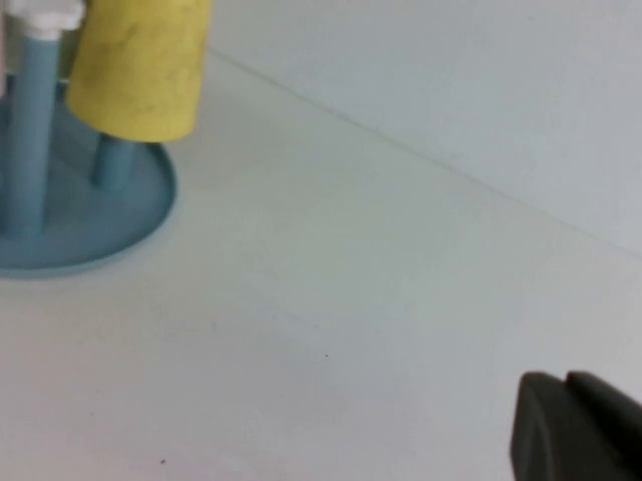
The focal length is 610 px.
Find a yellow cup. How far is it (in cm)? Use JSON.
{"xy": [141, 65], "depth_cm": 34.9}
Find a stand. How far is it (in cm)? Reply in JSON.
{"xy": [121, 214], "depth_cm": 39.7}
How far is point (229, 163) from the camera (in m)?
0.482
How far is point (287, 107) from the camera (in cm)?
57.6
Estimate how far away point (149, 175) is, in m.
0.434
